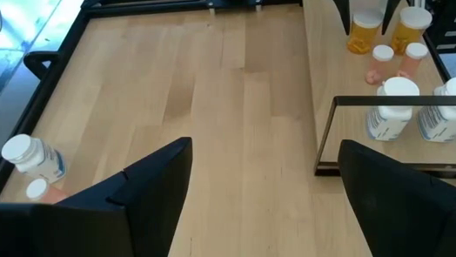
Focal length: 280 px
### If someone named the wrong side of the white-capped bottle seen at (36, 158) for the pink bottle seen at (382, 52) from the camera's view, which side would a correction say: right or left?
Right.

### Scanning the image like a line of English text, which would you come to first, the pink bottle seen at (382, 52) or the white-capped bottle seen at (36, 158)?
The white-capped bottle.

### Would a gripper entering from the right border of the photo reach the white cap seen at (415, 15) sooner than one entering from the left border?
Yes.

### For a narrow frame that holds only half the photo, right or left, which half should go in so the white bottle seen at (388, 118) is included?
Right.

